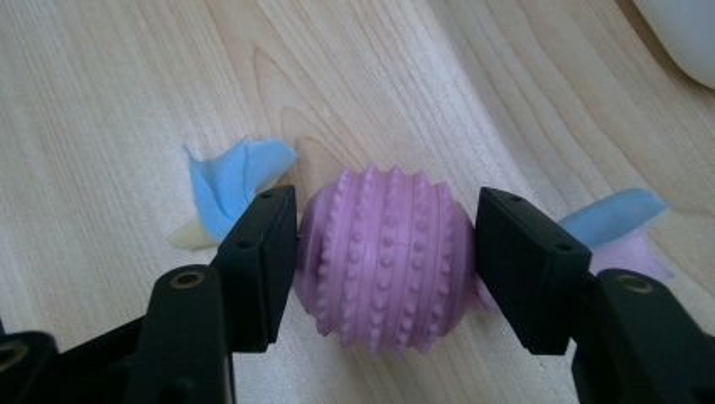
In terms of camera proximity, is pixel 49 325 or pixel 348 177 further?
pixel 49 325

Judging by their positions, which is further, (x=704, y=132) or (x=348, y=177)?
(x=704, y=132)

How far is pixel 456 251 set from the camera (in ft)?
0.307

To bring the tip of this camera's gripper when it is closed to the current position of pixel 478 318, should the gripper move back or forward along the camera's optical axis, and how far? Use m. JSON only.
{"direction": "forward", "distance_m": 0.027}

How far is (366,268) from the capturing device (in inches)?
3.45

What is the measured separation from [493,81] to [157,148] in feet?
0.478

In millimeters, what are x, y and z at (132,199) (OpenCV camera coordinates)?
(-93, -1, 152)

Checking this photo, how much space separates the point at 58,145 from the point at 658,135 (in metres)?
0.253

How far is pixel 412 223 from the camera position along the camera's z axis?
91mm

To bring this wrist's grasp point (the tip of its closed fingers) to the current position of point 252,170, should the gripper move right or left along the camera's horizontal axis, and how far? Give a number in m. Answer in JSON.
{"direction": "left", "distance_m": 0.043}

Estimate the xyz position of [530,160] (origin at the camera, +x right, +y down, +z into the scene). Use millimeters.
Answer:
(71, -17, 149)

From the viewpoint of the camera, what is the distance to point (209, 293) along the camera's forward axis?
0.064 m

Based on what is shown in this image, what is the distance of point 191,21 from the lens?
0.542 feet

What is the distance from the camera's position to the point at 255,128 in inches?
6.11

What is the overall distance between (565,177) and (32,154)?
8.85 inches

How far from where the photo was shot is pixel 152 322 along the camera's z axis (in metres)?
0.057

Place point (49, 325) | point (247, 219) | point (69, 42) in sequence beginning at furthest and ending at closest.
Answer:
point (69, 42)
point (49, 325)
point (247, 219)

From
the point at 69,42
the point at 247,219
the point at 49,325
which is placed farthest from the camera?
the point at 69,42

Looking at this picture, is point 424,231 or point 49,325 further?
point 49,325

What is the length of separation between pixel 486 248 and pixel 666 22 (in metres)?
0.126

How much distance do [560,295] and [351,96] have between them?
0.113 meters

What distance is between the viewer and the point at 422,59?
158 millimetres

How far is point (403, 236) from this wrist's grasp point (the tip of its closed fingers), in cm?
2.3

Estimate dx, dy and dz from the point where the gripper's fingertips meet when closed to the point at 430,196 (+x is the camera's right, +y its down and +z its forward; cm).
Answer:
(1.1, -0.8, -1.6)

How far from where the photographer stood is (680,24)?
0.136 metres

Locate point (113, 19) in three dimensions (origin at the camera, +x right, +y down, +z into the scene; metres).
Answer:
(-0.111, -0.084, 0.167)

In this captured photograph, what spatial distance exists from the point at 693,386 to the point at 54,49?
23.5cm
